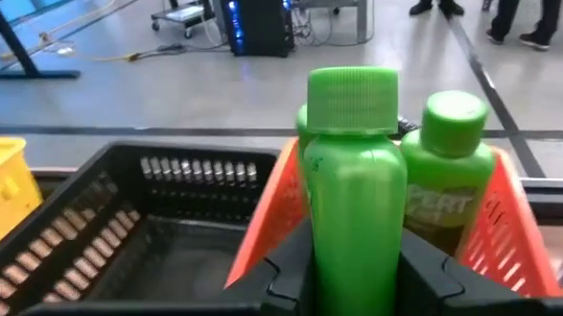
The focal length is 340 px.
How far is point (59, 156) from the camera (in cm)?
171.7
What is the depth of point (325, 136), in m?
0.082
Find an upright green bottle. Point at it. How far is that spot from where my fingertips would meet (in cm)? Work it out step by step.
Where the fingertips would meet: pixel (348, 226), depth ≈ 10.9 cm
Upright green bottle: pixel (353, 190), depth ≈ 7.4 cm
Forward = object depth - fingertip depth = 7.4 - 10.9 = -3.5 cm
Right of the fingertips ≈ -0.2 cm
Down from the fingertips ≈ -1.4 cm
Total distance = √(forward² + right² + down²) = √((-3.5)² + (-0.2)² + (-1.4)²) = 3.8 cm
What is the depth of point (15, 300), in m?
0.147
